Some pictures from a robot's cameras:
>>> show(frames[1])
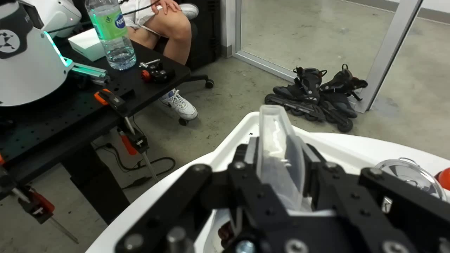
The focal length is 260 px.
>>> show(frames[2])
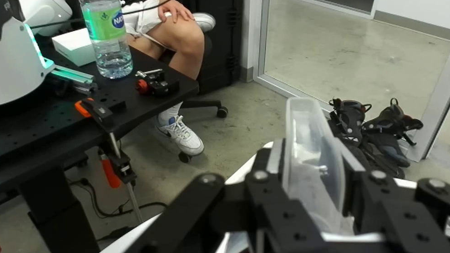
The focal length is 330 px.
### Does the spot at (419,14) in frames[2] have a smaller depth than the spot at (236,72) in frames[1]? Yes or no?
No

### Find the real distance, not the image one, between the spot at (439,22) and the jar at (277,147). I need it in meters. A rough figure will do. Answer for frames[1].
3.7 m

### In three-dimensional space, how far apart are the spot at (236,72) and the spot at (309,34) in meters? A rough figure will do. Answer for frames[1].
1.1 m

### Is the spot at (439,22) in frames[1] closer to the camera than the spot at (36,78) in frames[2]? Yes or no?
No

